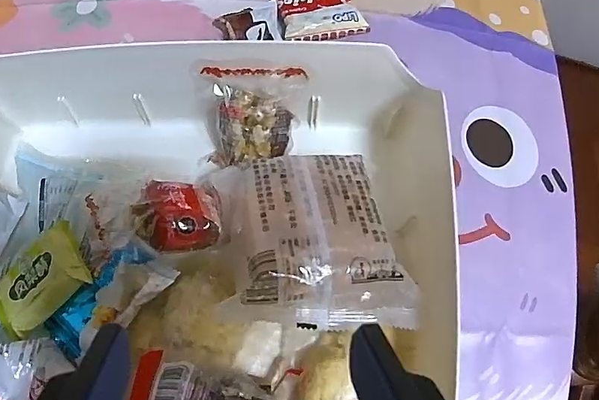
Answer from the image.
> Any idea how wide the red round packet is in centimeters?
4.9 centimeters
> What is the distance between the camera and the red round packet in centimeters?
25.2 centimeters
